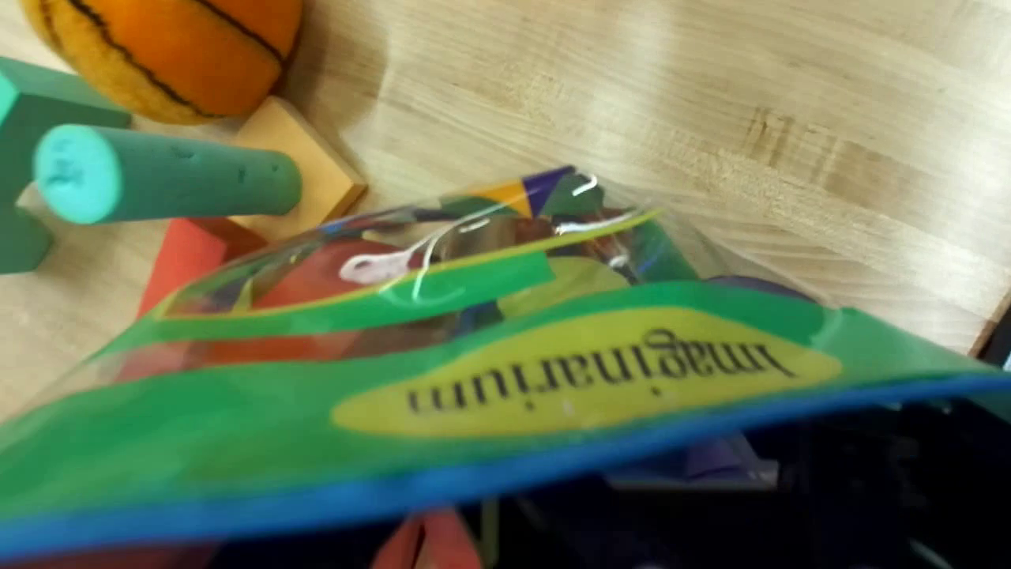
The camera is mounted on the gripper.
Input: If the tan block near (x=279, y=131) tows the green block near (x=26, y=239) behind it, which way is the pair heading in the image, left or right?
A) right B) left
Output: A
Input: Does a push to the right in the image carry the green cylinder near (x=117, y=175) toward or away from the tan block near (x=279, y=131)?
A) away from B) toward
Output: B
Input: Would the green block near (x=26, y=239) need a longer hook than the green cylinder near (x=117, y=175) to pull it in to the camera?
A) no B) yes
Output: B
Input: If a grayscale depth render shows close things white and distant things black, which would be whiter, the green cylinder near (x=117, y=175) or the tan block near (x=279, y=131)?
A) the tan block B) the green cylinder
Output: B
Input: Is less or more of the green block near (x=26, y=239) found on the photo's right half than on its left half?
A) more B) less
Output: B
